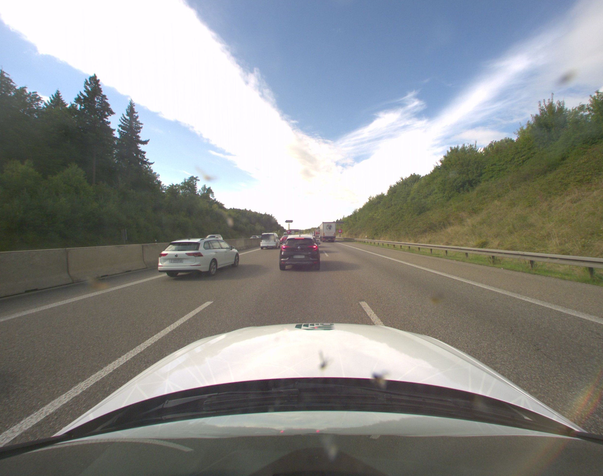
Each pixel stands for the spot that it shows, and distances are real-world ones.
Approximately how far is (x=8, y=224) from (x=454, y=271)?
38.2m

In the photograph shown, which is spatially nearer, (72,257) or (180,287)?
(180,287)

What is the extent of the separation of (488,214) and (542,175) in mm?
5551

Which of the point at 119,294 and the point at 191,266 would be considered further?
the point at 191,266

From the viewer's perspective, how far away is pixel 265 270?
10.6 m

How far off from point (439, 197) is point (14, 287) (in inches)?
1639

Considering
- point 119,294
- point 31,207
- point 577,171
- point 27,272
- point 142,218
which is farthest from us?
point 142,218

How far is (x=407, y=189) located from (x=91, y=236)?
56.4 m

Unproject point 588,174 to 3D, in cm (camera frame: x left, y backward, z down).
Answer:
(-1893, -1475, -411)

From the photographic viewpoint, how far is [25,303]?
586 centimetres

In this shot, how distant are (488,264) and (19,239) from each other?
130 feet

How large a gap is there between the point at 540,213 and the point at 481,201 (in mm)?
9618

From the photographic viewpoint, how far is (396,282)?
7.43 meters

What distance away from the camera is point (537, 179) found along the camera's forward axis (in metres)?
20.0

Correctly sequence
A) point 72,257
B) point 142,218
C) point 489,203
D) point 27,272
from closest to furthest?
point 27,272, point 72,257, point 489,203, point 142,218

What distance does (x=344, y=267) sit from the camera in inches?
428

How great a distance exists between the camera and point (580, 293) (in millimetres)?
5500

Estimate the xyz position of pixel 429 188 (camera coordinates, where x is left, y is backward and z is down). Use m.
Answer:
(-24.57, -44.33, -9.41)

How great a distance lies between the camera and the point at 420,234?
27676mm

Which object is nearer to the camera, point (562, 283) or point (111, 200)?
point (562, 283)

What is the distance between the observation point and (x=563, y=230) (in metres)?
11.9

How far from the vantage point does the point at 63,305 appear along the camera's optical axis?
5.61 m

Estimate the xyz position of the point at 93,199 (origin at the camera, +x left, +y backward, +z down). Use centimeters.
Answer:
(3323, -3936, -614)
